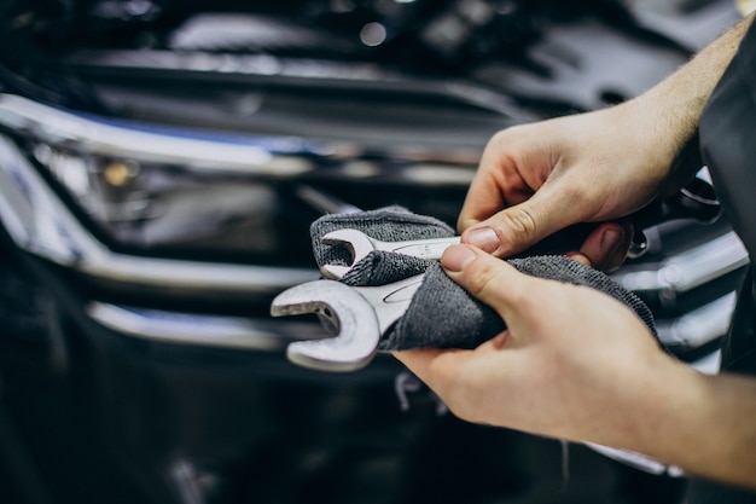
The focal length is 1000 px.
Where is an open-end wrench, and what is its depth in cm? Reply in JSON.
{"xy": [347, 319], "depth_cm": 56.0}
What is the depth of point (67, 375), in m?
0.832
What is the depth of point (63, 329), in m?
0.825
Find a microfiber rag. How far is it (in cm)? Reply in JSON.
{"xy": [436, 289], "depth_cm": 58.8}
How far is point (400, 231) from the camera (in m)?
0.660
